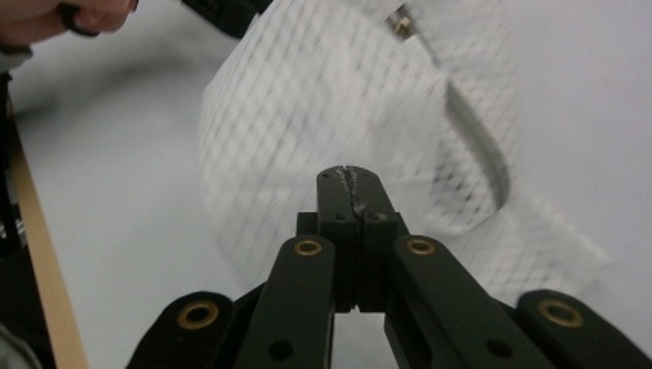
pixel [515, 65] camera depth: 8.4 in
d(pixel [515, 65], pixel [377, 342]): 7.4 in
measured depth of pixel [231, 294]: 7.2 in
